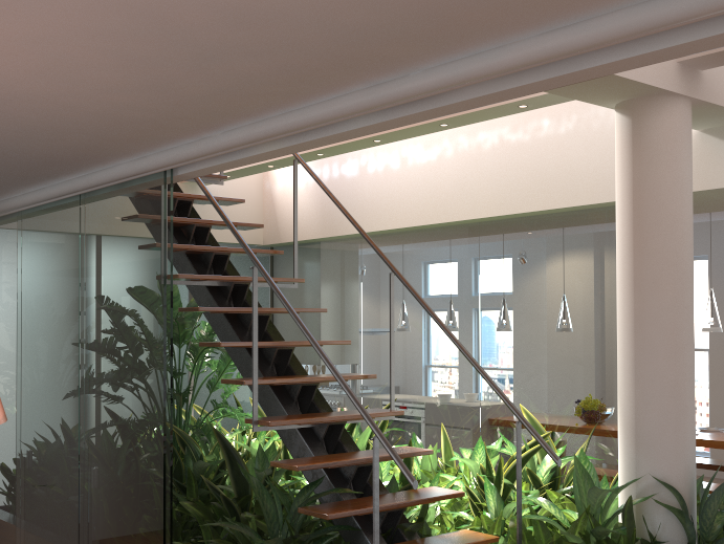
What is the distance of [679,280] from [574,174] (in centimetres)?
146

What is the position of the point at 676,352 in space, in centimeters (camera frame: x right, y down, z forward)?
(134, 35, 395)

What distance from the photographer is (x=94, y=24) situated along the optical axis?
237 cm

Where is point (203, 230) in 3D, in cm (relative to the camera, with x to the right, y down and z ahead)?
(-89, -23, 523)

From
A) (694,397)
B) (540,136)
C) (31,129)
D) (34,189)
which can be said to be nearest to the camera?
(31,129)

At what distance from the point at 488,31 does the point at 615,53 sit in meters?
0.33

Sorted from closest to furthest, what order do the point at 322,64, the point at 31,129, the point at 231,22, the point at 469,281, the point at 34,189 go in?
the point at 231,22 < the point at 322,64 < the point at 31,129 < the point at 34,189 < the point at 469,281

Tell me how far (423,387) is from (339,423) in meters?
2.28

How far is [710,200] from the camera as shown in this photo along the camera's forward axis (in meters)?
5.07

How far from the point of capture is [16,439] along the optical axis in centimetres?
550

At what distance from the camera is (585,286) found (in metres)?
5.39

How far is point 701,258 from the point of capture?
32.6 feet

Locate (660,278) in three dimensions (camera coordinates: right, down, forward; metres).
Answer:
(1.28, 0.03, 3.96)

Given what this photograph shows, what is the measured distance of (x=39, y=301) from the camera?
17.3 ft

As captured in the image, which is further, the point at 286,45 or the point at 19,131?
the point at 19,131

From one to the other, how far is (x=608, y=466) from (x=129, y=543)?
2.65 meters

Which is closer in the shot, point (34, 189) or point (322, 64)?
point (322, 64)

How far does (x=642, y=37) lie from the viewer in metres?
2.36

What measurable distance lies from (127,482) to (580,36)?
307 centimetres

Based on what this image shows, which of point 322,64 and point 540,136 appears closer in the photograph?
point 322,64

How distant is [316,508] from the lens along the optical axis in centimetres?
371

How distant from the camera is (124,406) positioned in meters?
4.41

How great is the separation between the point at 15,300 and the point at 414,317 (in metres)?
2.62
